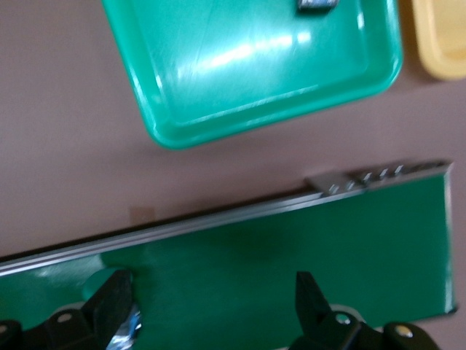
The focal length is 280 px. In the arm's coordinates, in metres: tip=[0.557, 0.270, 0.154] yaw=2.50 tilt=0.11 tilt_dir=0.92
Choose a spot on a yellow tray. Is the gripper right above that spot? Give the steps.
Yellow tray: at (439, 18)
Spot straight below the gripper: (222, 218)
Gap right in the picture ≈ 0.213 m
Gap up in the picture ≈ 0.183 m
Picture right, in the arm's axes = (cos(yaw), sin(yaw)) = (cos(2.50), sin(2.50)) = (-0.801, 0.598)
Picture up, in the arm's axes = (-sin(yaw), cos(yaw)) = (-0.598, -0.801)
Move = gap right × picture right + gap up × picture up = 0.213 × (-0.801, 0.598) + 0.183 × (-0.598, -0.801) = (-0.280, -0.019) m
New position = tip + move = (0.557, 0.270) + (-0.280, -0.019) = (0.277, 0.251) m
Distance to move = √((-0.280)² + (-0.019)²) = 0.281 m
Lined up (within 0.02 m)? 0.281 ≥ 0.02, so no
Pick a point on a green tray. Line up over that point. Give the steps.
Green tray: at (217, 68)
Spot straight below the gripper: (222, 218)
Gap right in the picture ≈ -0.004 m
Gap up in the picture ≈ 0.138 m
Picture right, in the arm's axes = (cos(yaw), sin(yaw)) = (cos(2.50), sin(2.50)) = (-0.801, 0.598)
Picture up, in the arm's axes = (-sin(yaw), cos(yaw)) = (-0.598, -0.801)
Move = gap right × picture right + gap up × picture up = -0.004 × (-0.801, 0.598) + 0.138 × (-0.598, -0.801) = (-0.079, -0.113) m
New position = tip + move = (0.557, 0.270) + (-0.079, -0.113) = (0.478, 0.157) m
Distance to move = √((-0.079)² + (-0.113)²) = 0.138 m
Lined up already (within 0.02 m)? 0.138 ≥ 0.02, so no
